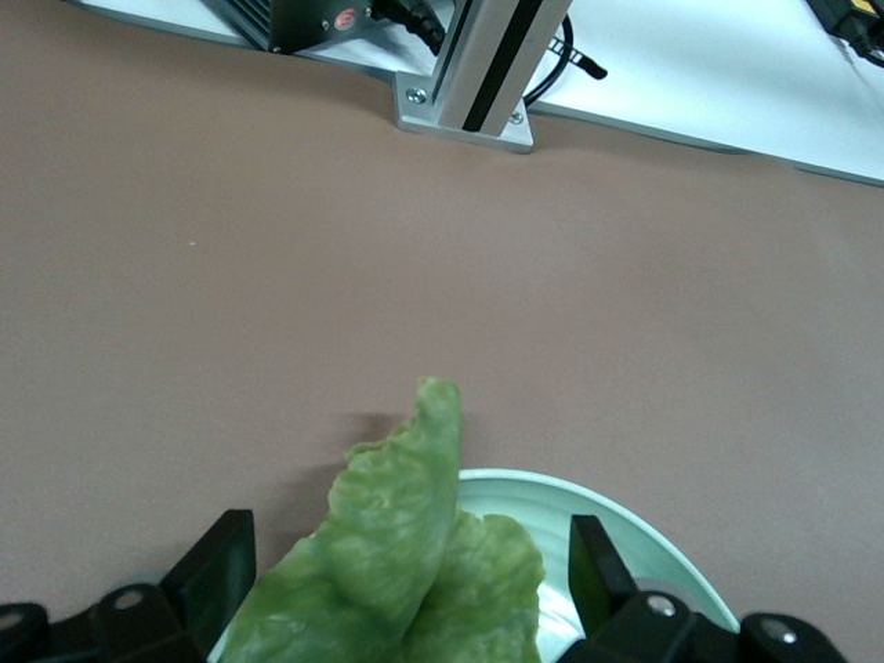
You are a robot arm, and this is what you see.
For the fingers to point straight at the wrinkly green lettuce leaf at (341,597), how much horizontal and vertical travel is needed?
1.8 cm left and 0.8 cm down
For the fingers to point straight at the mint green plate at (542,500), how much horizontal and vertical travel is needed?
4.4 cm right and 0.3 cm up
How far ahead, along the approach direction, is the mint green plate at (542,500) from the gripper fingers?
2.4 cm
